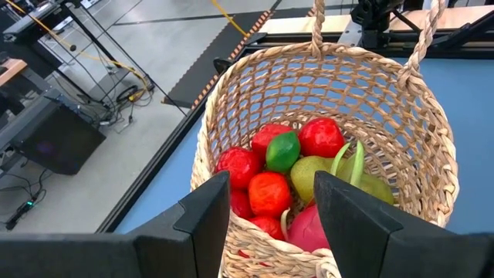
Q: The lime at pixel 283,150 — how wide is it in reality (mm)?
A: Maybe 50 millimeters.
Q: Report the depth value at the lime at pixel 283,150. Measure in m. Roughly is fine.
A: 0.38 meters or so.
